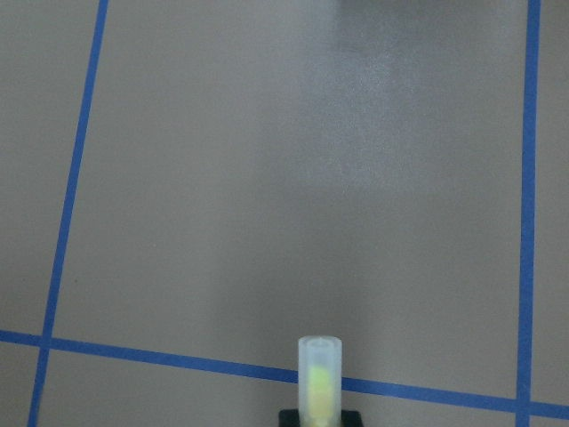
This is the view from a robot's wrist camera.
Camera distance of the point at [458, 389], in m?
Roughly 0.316 m.
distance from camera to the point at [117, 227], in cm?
Its depth is about 37.6 cm.
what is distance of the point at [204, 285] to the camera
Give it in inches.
The point at [204, 285] sits about 14.1 in away.
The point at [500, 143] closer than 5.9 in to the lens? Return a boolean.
false
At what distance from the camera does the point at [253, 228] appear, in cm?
Around 35.7 cm.
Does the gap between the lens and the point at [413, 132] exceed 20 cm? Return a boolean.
true
